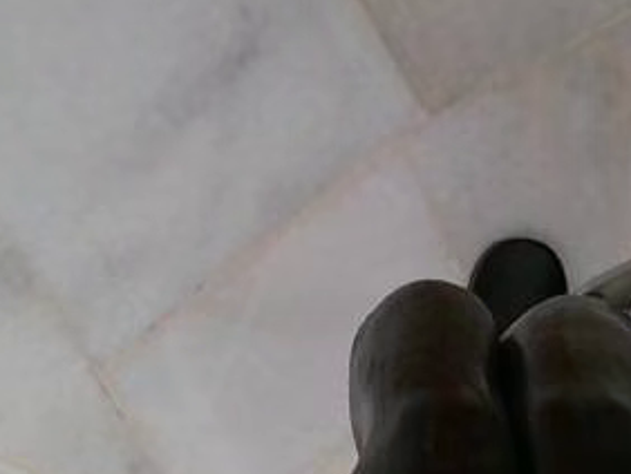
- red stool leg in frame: False.
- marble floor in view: True.
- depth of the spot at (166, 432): 64 cm.
